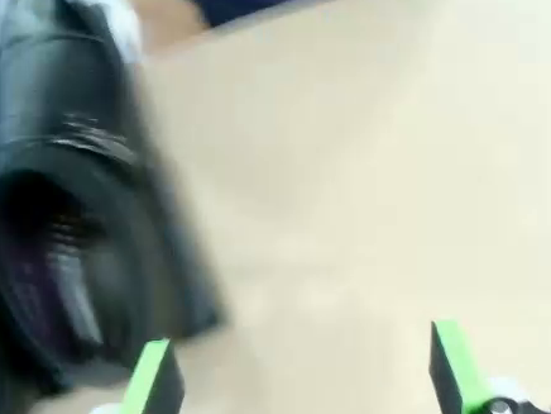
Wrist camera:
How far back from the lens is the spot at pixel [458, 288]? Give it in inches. The depth is 13.9in.
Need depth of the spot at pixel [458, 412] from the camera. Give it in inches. Around 3.9in.
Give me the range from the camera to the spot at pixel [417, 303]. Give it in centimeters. That's 34.8cm.
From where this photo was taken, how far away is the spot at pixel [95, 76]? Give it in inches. 10.5in from the camera.
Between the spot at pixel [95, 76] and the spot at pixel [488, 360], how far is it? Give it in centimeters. I get 36.2cm.
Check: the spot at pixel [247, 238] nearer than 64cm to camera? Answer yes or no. Yes.
